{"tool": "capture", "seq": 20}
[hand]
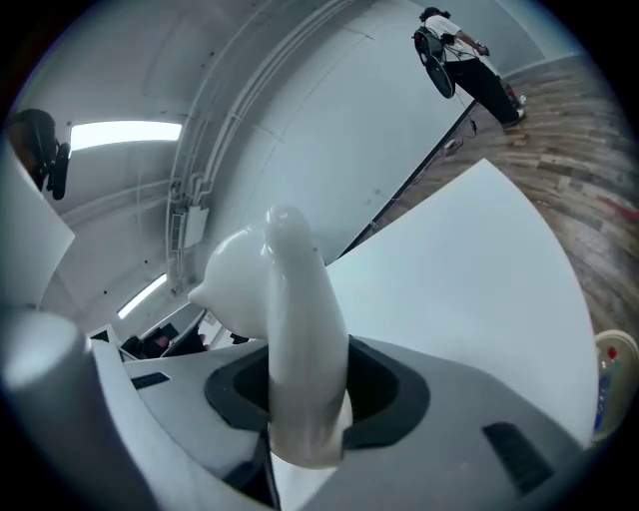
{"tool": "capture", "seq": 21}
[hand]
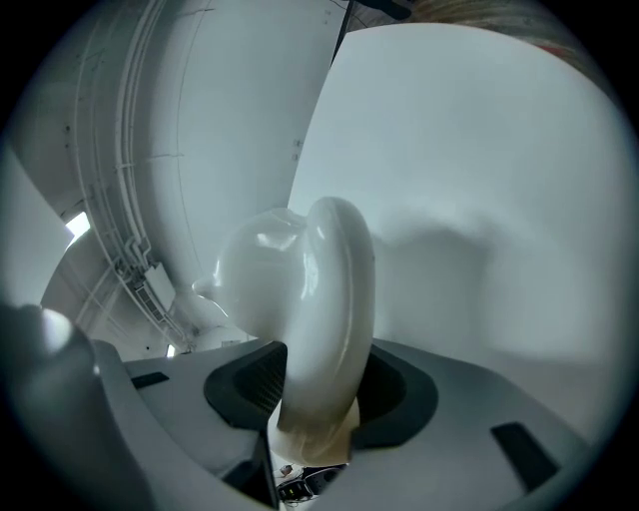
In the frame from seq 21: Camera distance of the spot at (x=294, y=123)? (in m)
Approx. 1.76 m.
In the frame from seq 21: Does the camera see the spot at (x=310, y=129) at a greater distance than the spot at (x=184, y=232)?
No.
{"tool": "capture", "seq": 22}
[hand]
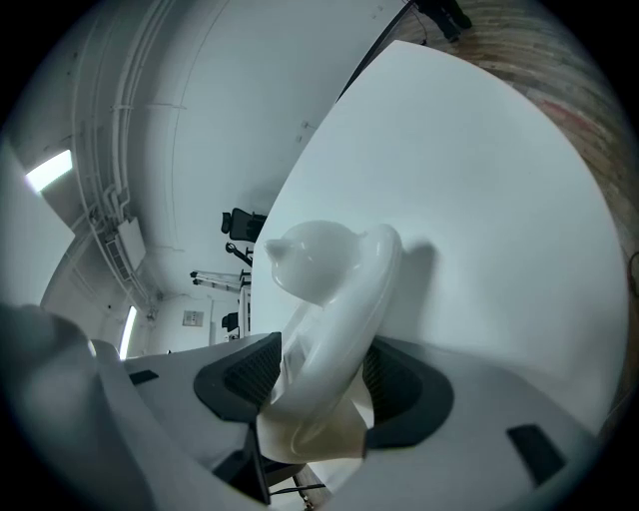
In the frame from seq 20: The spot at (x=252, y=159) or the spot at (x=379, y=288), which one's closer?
The spot at (x=379, y=288).
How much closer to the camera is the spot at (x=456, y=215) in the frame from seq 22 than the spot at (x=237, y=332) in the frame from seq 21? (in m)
3.54 m.
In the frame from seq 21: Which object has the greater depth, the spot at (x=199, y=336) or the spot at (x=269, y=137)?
The spot at (x=199, y=336).
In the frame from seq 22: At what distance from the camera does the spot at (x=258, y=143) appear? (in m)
Approx. 1.78 m.
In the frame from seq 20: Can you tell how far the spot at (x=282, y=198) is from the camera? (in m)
Approx. 2.48 m.
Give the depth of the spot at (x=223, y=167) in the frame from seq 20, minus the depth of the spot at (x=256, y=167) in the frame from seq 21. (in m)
0.31 m.
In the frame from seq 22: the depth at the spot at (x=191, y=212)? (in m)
Approx. 2.08 m.
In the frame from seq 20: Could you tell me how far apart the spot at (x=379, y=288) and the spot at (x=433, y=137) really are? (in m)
Approx. 2.97 m.
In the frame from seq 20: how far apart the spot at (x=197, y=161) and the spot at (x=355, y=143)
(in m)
Approx. 2.66 m.
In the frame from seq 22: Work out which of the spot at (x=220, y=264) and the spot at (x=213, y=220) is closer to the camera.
The spot at (x=213, y=220).
